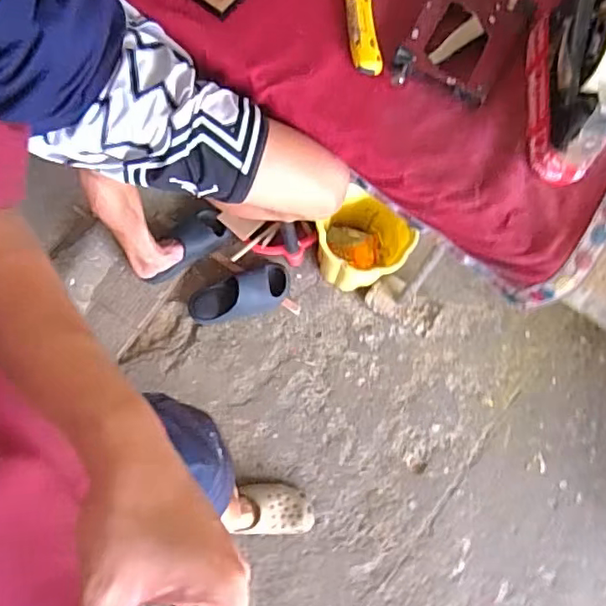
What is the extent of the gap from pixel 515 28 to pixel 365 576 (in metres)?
1.097

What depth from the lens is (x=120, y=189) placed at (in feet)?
3.615

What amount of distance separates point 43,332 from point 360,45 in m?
0.552

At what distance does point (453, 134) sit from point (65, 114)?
45.3 centimetres

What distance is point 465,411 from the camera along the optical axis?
135.4 cm

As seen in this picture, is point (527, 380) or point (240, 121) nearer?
point (240, 121)

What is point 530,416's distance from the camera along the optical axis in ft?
4.448

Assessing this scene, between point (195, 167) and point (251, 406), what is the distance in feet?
2.578

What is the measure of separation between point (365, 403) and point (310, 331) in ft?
0.713

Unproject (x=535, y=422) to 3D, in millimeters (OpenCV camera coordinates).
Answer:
(549, 282, 1353)

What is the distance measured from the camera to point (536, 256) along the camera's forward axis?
652 mm

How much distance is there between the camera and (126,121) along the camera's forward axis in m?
0.650

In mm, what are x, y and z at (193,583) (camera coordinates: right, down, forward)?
(-49, 124, 249)

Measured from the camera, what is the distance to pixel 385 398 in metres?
1.360

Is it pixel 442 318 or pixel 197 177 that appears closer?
pixel 197 177

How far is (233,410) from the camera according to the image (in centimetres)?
134.2

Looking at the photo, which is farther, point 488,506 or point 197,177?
point 488,506

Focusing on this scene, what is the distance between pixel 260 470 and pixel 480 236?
835 millimetres

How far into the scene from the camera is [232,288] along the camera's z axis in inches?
54.98

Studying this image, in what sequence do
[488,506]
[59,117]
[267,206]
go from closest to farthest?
[59,117], [267,206], [488,506]

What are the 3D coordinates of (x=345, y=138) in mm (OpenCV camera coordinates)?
(52, -203, 706)

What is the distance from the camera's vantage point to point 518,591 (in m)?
1.254

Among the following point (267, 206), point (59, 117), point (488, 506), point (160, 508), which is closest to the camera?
point (160, 508)
